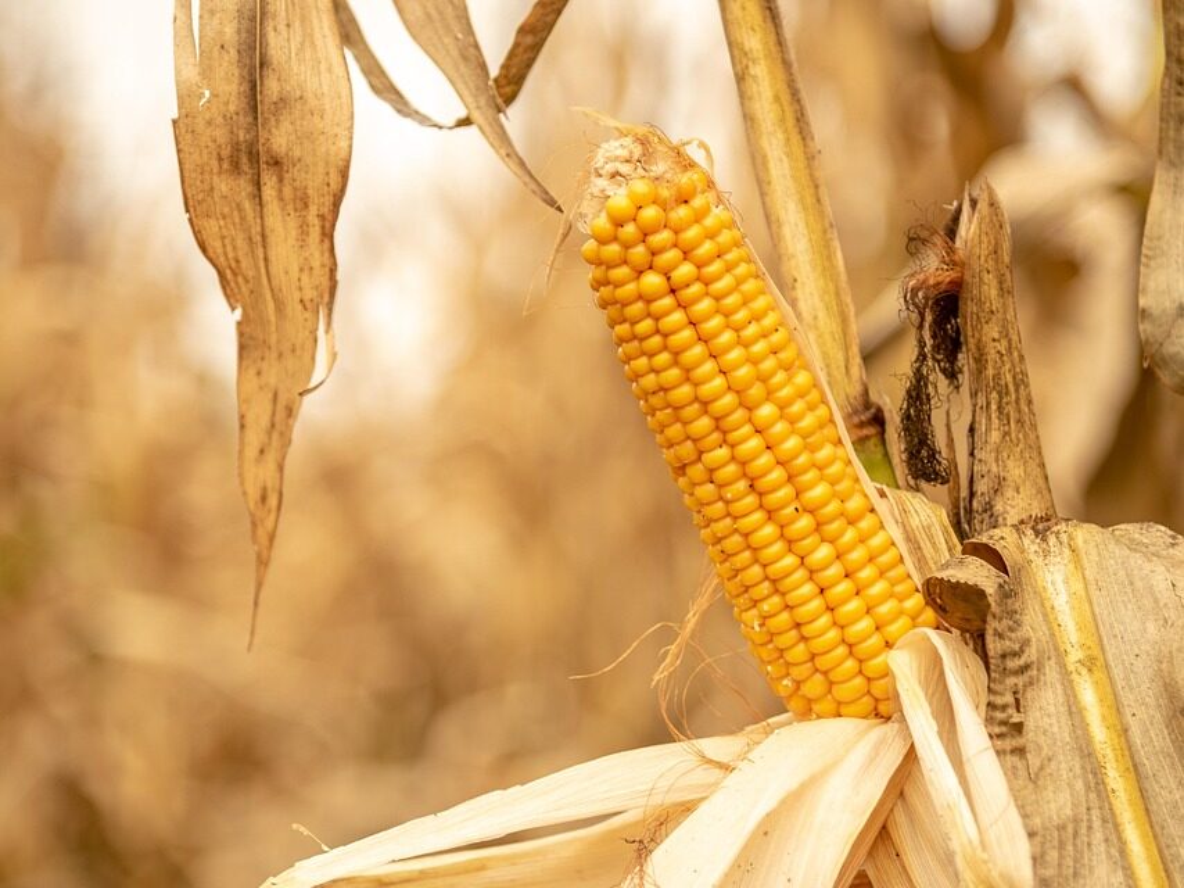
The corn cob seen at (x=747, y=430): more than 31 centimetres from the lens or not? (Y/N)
Y
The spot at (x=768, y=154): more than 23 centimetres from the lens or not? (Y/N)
Y
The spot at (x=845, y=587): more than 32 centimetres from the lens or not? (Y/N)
Y
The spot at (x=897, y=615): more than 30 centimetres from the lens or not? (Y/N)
Y
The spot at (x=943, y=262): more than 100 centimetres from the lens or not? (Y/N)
N
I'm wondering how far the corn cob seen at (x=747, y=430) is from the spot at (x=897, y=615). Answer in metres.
0.070 metres
